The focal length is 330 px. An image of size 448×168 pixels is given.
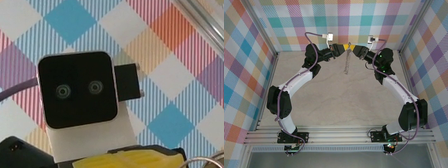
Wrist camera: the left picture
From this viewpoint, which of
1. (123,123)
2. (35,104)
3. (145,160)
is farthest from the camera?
(35,104)

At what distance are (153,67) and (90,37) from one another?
16.7 centimetres

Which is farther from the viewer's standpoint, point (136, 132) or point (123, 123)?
point (136, 132)

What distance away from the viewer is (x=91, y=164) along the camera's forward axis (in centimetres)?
15.0

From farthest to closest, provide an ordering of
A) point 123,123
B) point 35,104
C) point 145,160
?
1. point 35,104
2. point 123,123
3. point 145,160

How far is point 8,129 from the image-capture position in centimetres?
75.2

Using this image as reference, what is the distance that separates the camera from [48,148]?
75.5 cm

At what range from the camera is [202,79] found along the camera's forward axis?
0.802m

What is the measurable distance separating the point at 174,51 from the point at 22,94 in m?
0.369

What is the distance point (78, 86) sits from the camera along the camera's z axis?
0.189 meters

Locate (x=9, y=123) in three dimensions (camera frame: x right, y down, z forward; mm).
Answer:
(-221, 88, 753)

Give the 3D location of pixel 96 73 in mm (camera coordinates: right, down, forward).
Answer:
(-8, -6, 192)

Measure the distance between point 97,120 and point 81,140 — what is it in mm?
14

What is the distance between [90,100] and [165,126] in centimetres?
61.5

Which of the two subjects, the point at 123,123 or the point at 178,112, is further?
the point at 178,112

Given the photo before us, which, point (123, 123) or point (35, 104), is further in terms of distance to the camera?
point (35, 104)

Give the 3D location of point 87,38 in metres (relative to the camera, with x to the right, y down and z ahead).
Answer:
(-0.054, -0.106, 0.788)

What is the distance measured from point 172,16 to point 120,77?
2.146 ft

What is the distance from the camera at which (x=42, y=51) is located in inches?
30.56

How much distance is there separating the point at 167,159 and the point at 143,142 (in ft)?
2.149

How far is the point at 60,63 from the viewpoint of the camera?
18.8cm

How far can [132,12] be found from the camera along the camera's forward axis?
803 mm

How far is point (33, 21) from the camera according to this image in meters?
0.781
